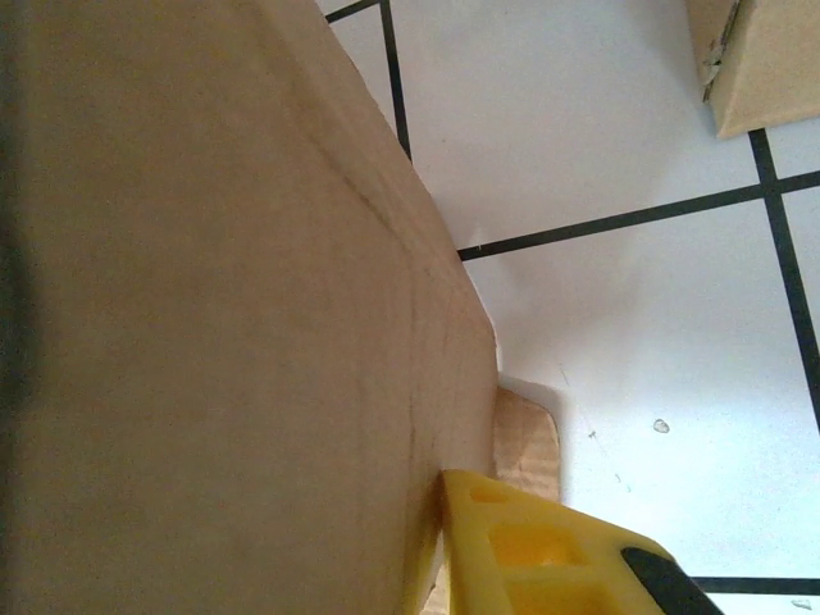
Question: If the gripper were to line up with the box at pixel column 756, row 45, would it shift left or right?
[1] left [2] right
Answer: 2

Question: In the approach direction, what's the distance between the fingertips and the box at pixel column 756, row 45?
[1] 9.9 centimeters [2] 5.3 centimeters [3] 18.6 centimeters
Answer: 2

